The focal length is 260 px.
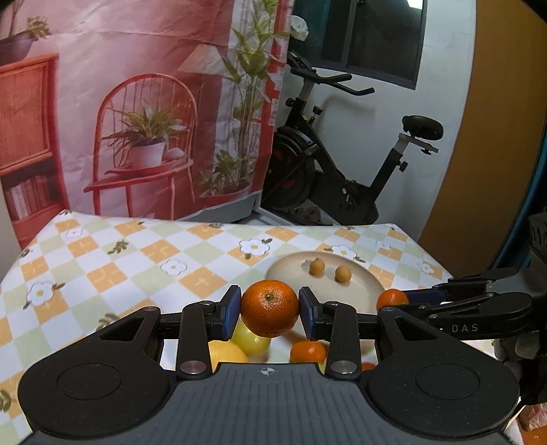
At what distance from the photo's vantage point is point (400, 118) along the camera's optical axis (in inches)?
46.28

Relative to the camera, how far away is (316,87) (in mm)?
1407

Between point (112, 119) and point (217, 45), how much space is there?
488mm

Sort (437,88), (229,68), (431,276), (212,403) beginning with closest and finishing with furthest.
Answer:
(212,403)
(431,276)
(229,68)
(437,88)

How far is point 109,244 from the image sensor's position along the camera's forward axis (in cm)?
40.7

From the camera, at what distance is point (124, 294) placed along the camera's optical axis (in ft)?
1.049

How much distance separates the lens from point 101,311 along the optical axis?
0.928 ft

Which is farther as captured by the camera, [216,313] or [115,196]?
[115,196]

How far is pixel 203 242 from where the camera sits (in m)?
0.464

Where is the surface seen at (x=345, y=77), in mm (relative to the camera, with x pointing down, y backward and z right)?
(-634, -889, 323)

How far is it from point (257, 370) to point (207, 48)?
101.3 centimetres

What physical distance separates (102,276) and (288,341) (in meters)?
0.295

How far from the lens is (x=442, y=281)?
0.451 metres

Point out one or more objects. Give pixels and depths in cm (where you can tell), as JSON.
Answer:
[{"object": "plate", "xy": [362, 294], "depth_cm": 39.2}, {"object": "exercise bike", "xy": [354, 200]}, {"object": "mandarin", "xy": [269, 307], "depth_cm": 13.7}]

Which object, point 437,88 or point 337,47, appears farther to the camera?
point 337,47

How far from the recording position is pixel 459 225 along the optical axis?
0.702 meters

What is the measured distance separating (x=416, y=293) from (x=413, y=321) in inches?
7.36

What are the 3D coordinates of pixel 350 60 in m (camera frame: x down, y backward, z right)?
(-1.090, -1.310, 0.527)
